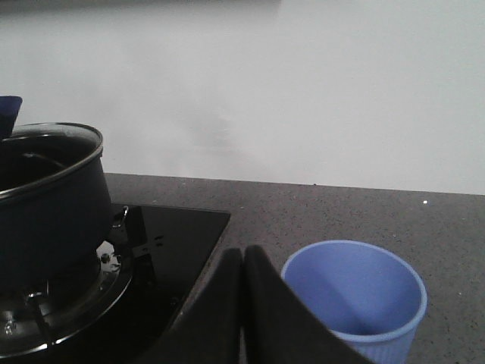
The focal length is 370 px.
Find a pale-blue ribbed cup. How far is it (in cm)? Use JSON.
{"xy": [356, 299], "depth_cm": 26.1}
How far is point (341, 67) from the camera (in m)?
0.484
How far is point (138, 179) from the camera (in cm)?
61.4
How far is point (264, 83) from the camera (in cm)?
51.3
